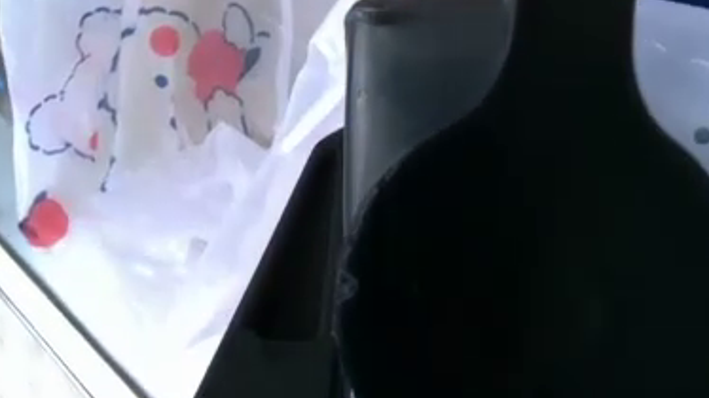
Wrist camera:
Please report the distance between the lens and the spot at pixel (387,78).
It's roughly 8.3 centimeters from the lens.
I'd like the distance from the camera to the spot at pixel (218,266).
Maybe 23.2 centimeters.
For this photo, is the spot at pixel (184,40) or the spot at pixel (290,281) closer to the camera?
The spot at pixel (290,281), by the look of it.
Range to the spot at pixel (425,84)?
Maybe 8.2 centimeters.
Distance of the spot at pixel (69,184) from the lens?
The spot at pixel (69,184) sits about 31.3 centimeters away.
